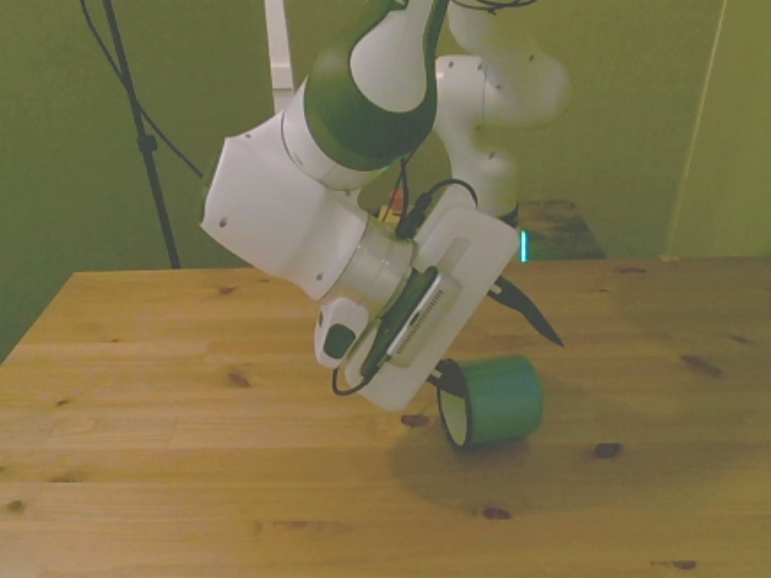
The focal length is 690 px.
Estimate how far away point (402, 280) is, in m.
0.584
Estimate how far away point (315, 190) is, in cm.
55.6
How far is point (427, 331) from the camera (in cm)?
61.2
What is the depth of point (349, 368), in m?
0.607
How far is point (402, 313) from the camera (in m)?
0.606
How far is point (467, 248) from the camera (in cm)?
58.9
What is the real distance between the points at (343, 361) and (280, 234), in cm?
13.1
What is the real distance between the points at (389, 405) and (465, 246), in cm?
16.1
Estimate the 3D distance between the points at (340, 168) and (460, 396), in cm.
24.2
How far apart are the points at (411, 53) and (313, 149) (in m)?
0.102
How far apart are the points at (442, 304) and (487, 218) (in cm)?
8.4
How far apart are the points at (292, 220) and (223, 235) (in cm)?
5.8
